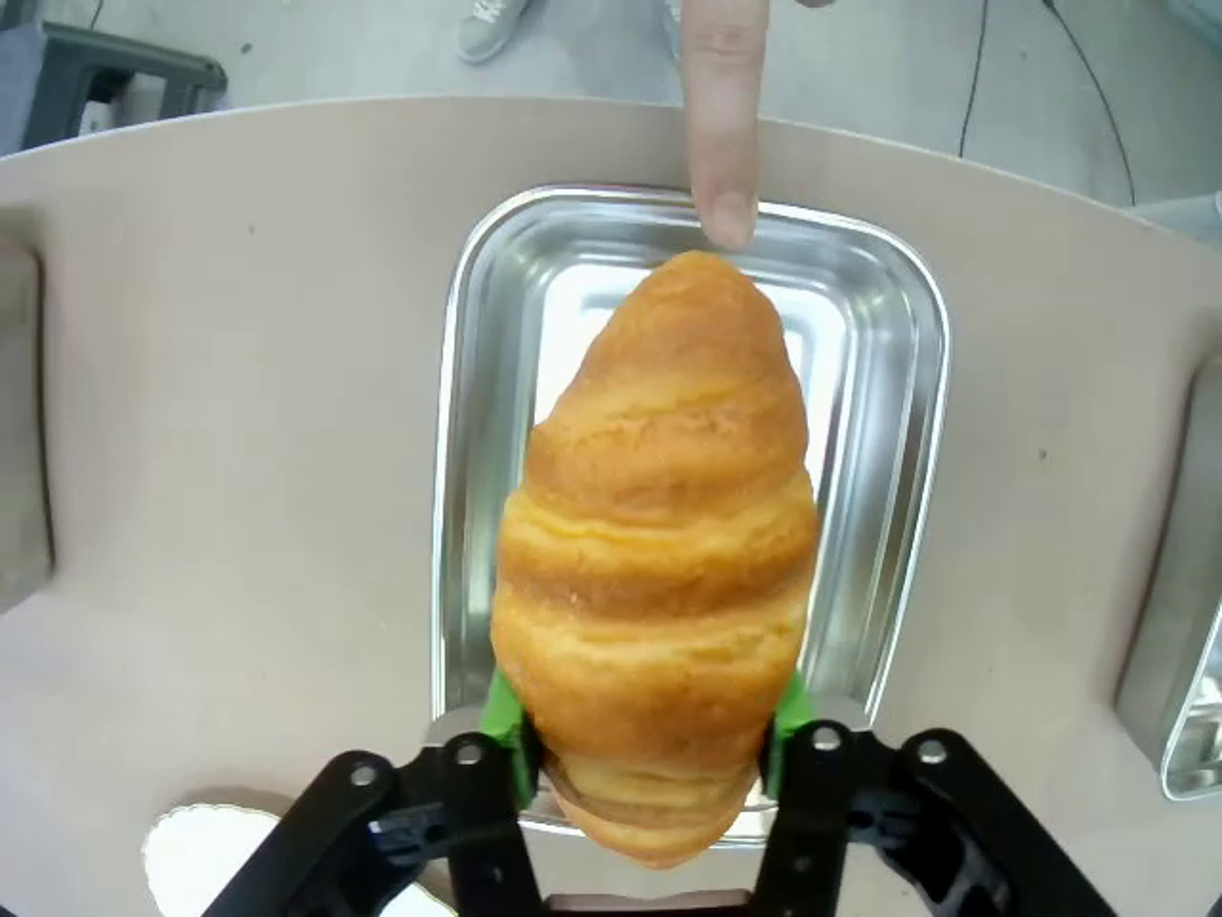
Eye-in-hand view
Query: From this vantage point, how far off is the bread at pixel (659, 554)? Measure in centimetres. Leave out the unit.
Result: 10.3
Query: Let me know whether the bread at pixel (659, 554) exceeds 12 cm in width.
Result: no
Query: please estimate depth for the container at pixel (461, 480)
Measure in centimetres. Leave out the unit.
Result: 18.2
